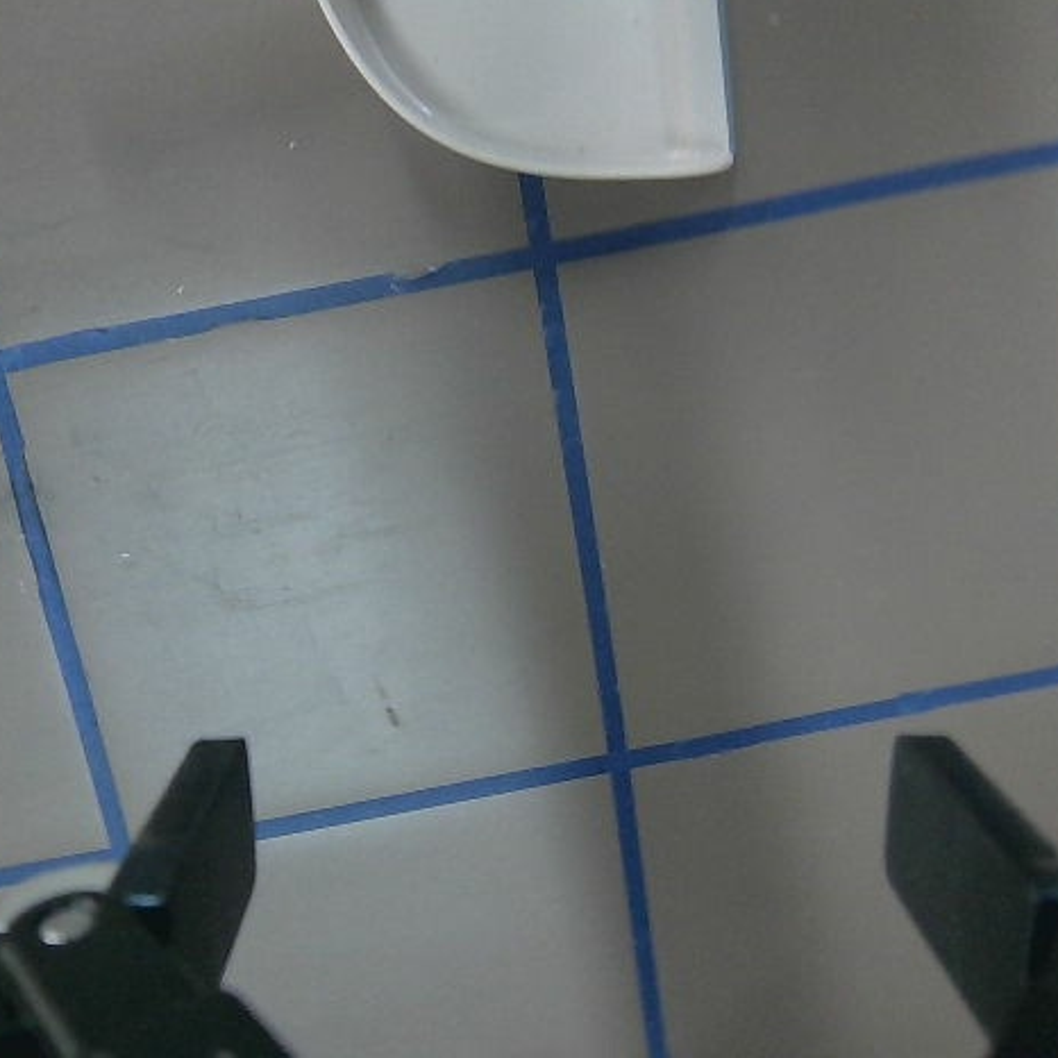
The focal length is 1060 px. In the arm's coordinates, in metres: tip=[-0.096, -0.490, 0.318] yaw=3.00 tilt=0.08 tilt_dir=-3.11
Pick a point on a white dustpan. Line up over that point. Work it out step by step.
White dustpan: at (552, 71)
Where the gripper would land: (479, 460)
Offset right in the image: about 0.032 m
Offset up in the image: about 0.160 m
Image right, in the arm's axes = (cos(yaw), sin(yaw)) = (cos(3.00), sin(3.00)) = (-0.990, 0.141)
Image up, in the arm's axes = (-sin(yaw), cos(yaw)) = (-0.141, -0.990)
Move = offset right * image right + offset up * image up = 0.032 * (-0.990, 0.141) + 0.160 * (-0.141, -0.990) = (-0.054, -0.154) m
Goal = tip + move = (-0.096, -0.490) + (-0.054, -0.154) = (-0.150, -0.644) m
Distance to move = sqrt((-0.054)^2 + (-0.154)^2) = 0.163 m
Lined up to begin with (within 0.02 m)? 0.163 >= 0.02, so no
